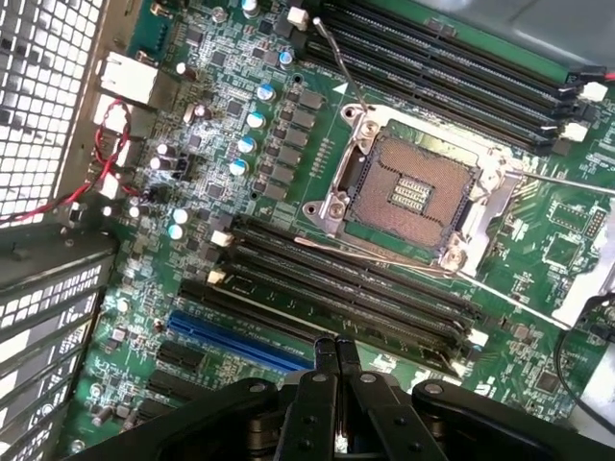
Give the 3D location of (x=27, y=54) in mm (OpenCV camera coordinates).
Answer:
(-100, -65, 134)

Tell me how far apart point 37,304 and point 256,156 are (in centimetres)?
12.3

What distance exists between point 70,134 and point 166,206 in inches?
2.31

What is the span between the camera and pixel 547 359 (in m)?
0.218

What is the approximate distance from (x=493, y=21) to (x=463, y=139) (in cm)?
5.7

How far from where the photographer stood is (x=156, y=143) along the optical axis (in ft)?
0.680

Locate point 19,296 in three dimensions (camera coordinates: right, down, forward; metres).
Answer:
(-0.113, 0.024, 0.147)

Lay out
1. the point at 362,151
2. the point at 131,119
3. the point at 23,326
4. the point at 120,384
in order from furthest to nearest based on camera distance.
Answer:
the point at 120,384
the point at 362,151
the point at 131,119
the point at 23,326

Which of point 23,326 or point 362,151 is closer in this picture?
point 23,326

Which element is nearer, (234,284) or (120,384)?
(234,284)

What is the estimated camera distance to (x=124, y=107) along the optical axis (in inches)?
6.97

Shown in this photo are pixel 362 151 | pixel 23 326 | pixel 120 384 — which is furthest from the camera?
pixel 120 384

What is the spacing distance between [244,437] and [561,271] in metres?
0.198

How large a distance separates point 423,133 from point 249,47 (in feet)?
0.337

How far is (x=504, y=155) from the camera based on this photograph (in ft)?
0.657

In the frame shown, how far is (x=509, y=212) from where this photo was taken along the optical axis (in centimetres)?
20.7

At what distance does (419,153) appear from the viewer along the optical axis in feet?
0.660

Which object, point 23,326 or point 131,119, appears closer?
point 23,326

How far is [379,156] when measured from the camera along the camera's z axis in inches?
7.93

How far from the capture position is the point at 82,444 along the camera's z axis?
237 mm

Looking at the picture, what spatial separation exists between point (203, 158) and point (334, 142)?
0.073 m

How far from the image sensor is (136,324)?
0.224 meters

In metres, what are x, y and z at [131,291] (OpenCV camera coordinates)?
(-0.103, 0.033, 0.221)
